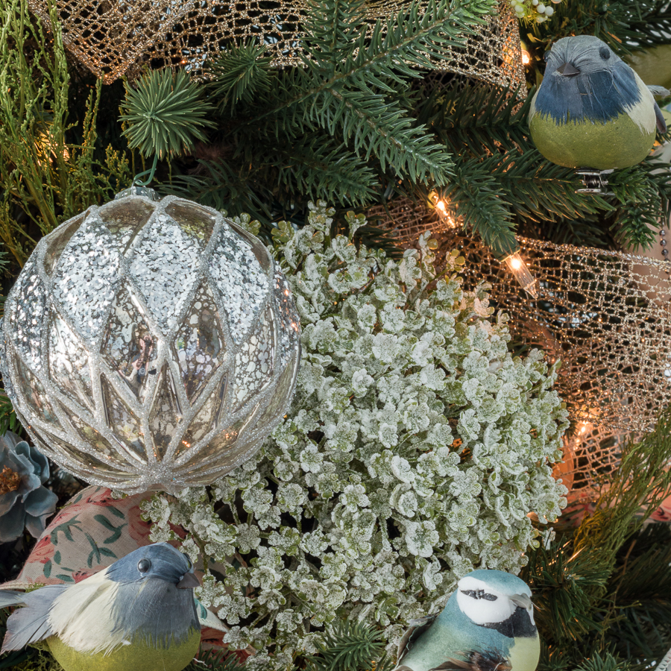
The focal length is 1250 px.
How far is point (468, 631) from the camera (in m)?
0.516
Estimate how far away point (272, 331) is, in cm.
53.5
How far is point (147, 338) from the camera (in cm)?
51.0
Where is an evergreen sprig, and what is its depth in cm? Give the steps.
Position in the image: (163, 114)
Opposite edges: (126, 137), (200, 90)
Size in pixels = √((200 − 126)² + (137 − 90)²) = 88 px
True size ≈ 4.0 cm
Distance = focal length × true size ÷ size in pixels = 1250 × 4.0 ÷ 88 = 56.8 cm
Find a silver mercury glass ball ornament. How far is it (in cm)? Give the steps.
Position in the image: (149, 344)
Opposite edges: (1, 361), (299, 326)
Size in pixels = √((299 − 1)² + (361 − 326)²) = 300 px
True size ≈ 12.5 cm
Distance = focal length × true size ÷ size in pixels = 1250 × 12.5 ÷ 300 = 52.1 cm
